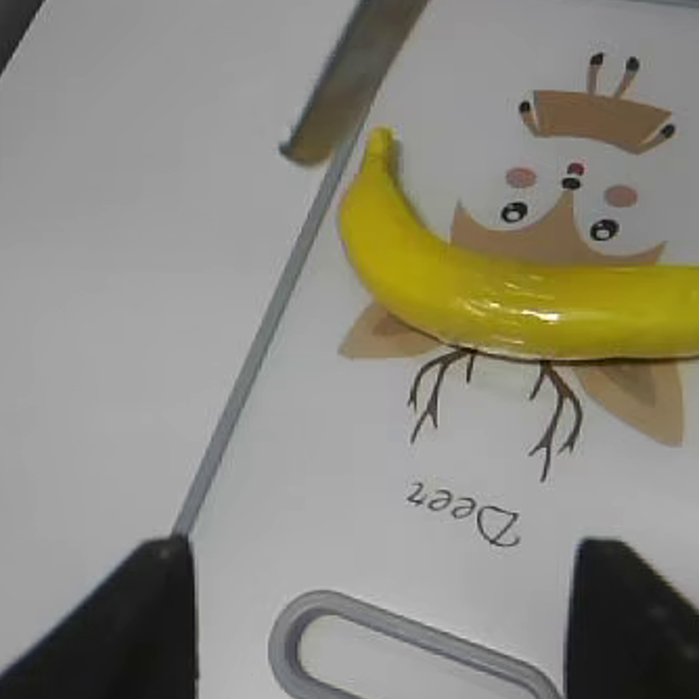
the banana at pixel (482,302) left or right of hand - right
jaw tips to the banana at pixel (482,302) forward along the gripper's axis - 269 mm
